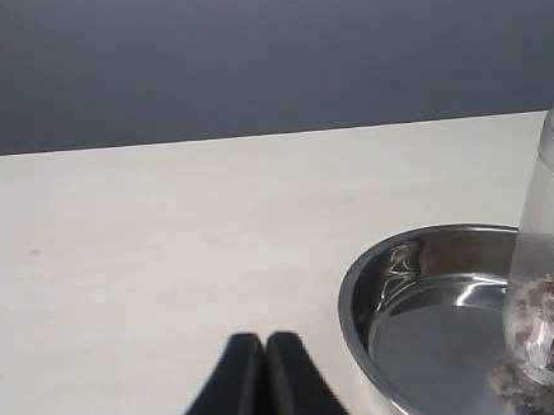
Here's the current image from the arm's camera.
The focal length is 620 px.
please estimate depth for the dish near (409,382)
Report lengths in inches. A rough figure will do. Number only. 15
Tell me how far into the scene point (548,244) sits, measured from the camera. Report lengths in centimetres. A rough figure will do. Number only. 35
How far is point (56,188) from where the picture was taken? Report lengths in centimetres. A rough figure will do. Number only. 58
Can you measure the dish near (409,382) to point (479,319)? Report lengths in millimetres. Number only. 88
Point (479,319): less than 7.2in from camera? no
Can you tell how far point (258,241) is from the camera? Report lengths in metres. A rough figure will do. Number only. 0.52
